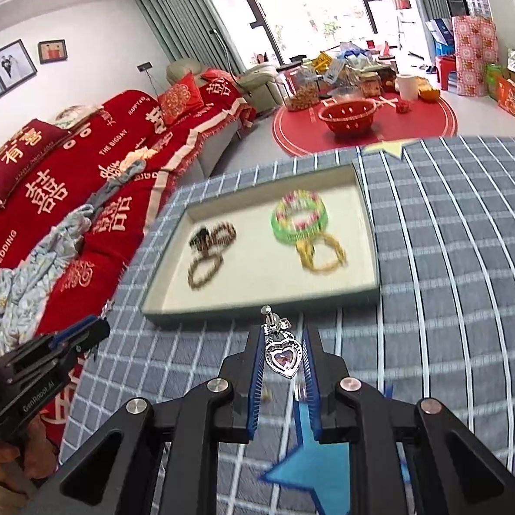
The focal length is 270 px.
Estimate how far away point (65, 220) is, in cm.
86.8
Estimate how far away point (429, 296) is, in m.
0.228
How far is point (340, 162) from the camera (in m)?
0.422
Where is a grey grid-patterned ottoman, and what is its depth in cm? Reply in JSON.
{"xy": [500, 316], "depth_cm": 18.4}
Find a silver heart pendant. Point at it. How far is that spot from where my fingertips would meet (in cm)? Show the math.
Where the fingertips would meet: at (283, 341), depth ~ 12.9 cm
Silver heart pendant: at (284, 353), depth ~ 12.7 cm
Ahead = object depth - fingertip depth = 12.7 - 12.9 = -0.2 cm
Right of the fingertips ~ 0.1 cm
Down from the fingertips ~ 0.6 cm
Total distance = sqrt(ahead**2 + right**2 + down**2) = sqrt((-0.2)**2 + 0.1**2 + 0.6**2) = 0.6 cm
